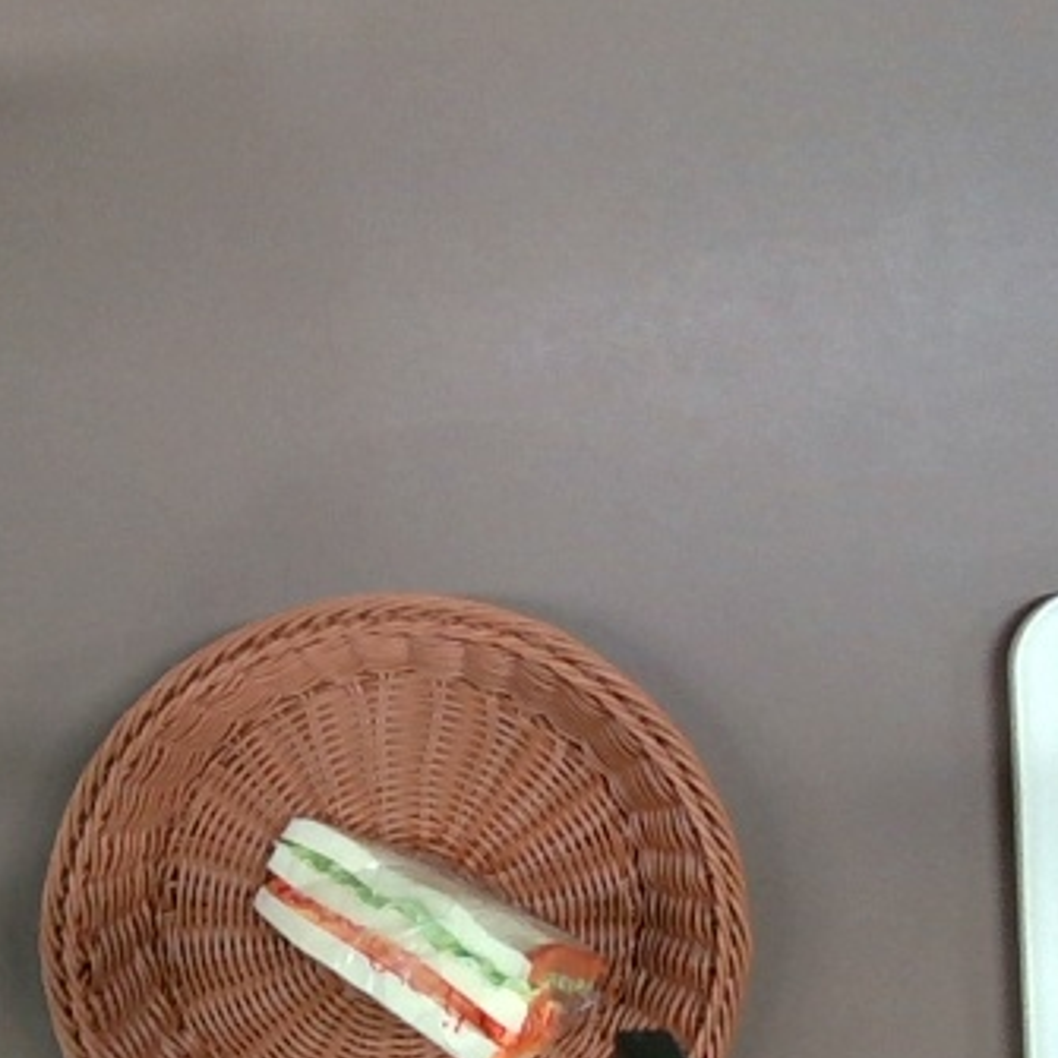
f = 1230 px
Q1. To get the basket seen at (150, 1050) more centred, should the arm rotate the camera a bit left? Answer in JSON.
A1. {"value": "yes"}

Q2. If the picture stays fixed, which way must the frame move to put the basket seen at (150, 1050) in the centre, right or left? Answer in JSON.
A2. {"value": "left"}

